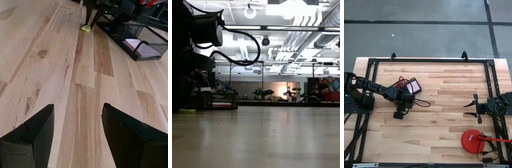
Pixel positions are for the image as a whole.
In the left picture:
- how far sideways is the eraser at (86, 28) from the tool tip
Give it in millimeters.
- Right: 49 mm.
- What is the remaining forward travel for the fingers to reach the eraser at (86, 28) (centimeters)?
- 37.9 cm.
